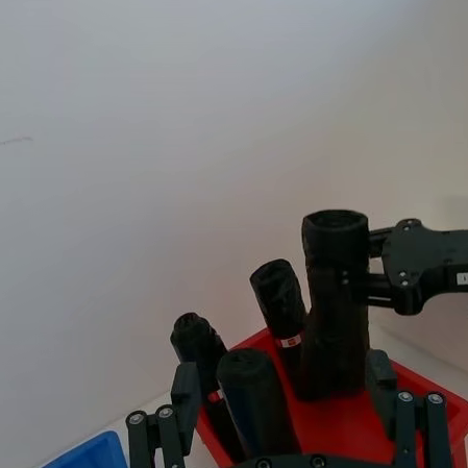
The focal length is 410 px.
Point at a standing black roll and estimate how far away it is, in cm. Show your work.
Location: (250, 396)
Edges: (230, 412), (283, 395)
Apparent size = √((283 - 230)² + (412 - 395)²) = 56 px
Physical size ≈ 3.9 cm
Distance from the camera = focal length · physical size / apparent size = 410 · 3.9 / 56 = 28.6 cm
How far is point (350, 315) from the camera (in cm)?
30.2
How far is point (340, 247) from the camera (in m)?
0.281
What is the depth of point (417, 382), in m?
0.347
